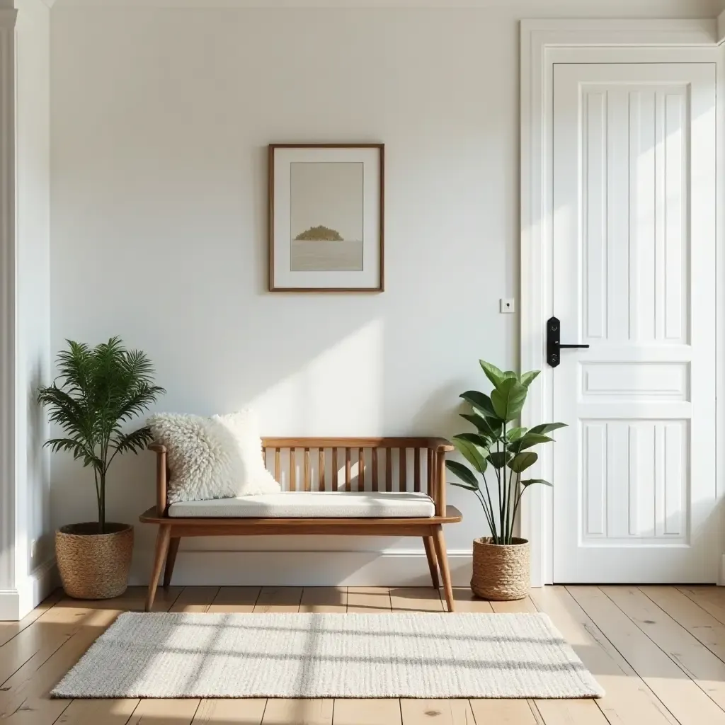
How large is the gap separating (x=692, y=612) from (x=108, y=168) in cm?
317

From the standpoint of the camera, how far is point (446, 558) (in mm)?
3410

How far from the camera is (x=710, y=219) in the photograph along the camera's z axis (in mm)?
3801

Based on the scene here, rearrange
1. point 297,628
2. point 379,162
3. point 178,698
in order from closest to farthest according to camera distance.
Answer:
point 178,698, point 297,628, point 379,162

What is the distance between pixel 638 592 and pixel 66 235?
9.97ft

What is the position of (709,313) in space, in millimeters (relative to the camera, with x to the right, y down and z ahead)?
(1594, -226, 3809)

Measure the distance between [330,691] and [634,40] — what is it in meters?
3.05

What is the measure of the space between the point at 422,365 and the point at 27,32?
86.6 inches

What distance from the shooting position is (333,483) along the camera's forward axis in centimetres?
376

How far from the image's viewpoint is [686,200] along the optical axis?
380cm

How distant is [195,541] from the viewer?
12.4 ft

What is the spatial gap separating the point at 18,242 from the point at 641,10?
9.52 feet

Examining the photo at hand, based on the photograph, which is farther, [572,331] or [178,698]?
[572,331]

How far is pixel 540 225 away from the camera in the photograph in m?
3.78

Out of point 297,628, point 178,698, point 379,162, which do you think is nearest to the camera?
point 178,698

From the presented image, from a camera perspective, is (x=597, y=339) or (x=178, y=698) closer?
(x=178, y=698)

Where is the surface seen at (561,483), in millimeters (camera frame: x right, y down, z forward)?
(914, 555, 3818)

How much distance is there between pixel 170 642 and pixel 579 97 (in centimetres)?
290

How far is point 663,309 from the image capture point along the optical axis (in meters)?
3.81

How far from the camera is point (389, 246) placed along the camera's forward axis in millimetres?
3799

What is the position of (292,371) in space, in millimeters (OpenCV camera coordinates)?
(-319, 41, 3801)

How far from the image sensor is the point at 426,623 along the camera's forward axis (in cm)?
317

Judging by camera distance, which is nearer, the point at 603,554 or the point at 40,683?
the point at 40,683
